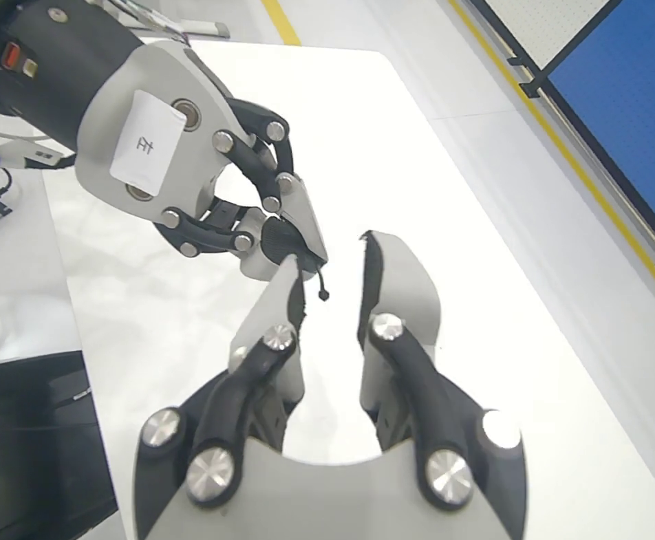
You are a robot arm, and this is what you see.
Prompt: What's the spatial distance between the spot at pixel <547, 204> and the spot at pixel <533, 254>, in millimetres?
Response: 374 mm or so.

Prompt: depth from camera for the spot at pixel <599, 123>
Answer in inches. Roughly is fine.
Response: Looks like 72 in.

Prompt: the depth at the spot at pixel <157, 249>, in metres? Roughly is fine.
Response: The depth is 0.34 m.

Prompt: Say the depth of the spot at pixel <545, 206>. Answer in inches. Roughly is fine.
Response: Approximately 63 in.

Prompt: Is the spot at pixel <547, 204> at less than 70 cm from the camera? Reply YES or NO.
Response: NO

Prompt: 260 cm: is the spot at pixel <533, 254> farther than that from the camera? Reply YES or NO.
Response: NO

